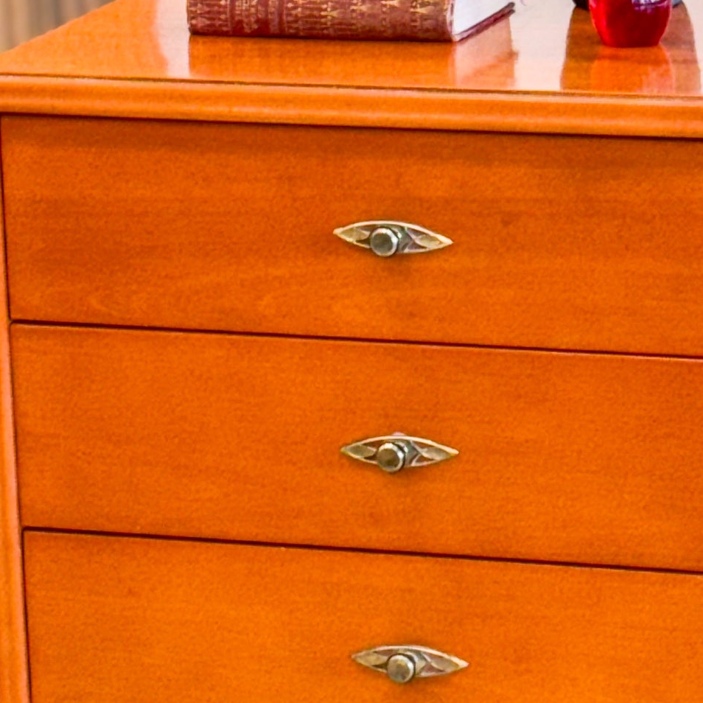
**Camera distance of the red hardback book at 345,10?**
2.14 metres

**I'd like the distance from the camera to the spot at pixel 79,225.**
2.09 metres

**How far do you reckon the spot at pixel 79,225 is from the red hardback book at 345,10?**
0.24 metres

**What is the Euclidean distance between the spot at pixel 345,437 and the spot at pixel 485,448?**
0.10 metres

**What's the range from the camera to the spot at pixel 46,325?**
2.11 metres

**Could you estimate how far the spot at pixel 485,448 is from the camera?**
2.05 metres

